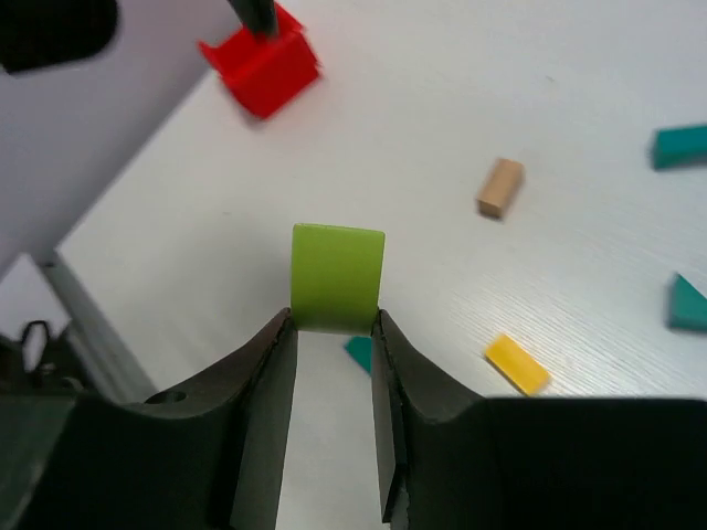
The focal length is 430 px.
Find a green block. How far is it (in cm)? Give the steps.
Location: (337, 260)
Edges: (292, 275), (379, 283)
Span in the image = √((379 − 292)² + (283 − 275)²) = 87 px
Physical span ≈ 2.4 cm
Distance from the camera = focal length × physical span ÷ span in the image = 430 × 2.4 ÷ 87 = 11.9 cm
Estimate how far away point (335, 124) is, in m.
0.552
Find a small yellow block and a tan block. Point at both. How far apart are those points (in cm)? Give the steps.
Small yellow block: at (506, 356), depth ≈ 35.4 cm
Tan block: at (504, 181), depth ≈ 40.3 cm
Difference across the image ≈ 15.4 cm
Depth difference = 40.3 − 35.4 = 4.9 cm
Distance = √(difference across the image² + depth difference²) = √(15.4² + 4.9²) = 16.2 cm
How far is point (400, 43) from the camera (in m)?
0.566
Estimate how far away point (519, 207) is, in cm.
41.3
